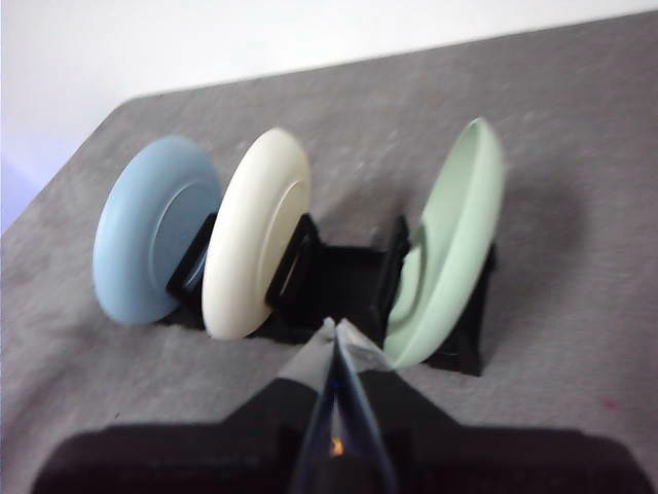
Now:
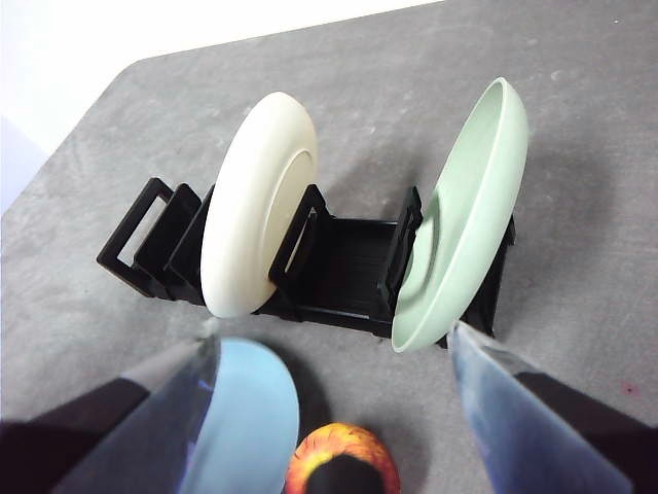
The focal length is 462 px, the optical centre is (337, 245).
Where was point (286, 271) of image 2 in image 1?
[281, 294]
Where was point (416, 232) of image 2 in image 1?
[404, 259]
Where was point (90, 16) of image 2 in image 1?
[88, 55]
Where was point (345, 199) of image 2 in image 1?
[337, 228]
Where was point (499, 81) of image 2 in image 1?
[476, 121]
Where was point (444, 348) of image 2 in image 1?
[433, 368]
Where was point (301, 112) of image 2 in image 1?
[296, 147]
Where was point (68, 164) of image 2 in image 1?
[62, 195]
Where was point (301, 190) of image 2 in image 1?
[296, 219]
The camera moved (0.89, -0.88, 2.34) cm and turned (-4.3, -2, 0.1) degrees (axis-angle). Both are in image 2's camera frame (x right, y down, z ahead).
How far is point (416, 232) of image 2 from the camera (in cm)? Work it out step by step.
In image 1: (404, 259)
Lens distortion: small
Without the rotation = (404, 259) rotated by (4.3, 2, -0.1) degrees = (421, 224)
Disparity in y = 224 - 232 = -8 px, too small to triangulate
Depth by eye: about 41.7 cm
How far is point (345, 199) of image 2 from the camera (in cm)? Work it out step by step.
In image 1: (337, 228)
Lens distortion: small
Without the rotation = (337, 228) rotated by (4.3, 2, -0.1) degrees = (353, 193)
Disparity in x = 353 - 345 = 8 px, too small to triangulate
Depth by eye: about 51.9 cm
